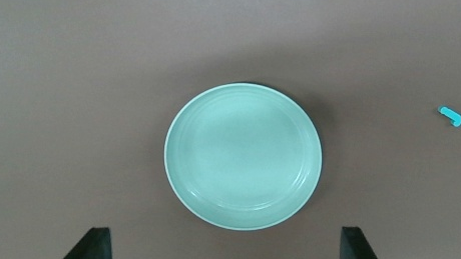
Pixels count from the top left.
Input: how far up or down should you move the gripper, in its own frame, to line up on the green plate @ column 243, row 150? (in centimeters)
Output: It's 4.6 centimeters down in the gripper's frame.
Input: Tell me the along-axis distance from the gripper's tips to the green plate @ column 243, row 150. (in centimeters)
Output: 33.4 centimeters more.
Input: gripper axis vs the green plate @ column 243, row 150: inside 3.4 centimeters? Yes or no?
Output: No.
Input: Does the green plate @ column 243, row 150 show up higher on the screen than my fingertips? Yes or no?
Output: Yes.
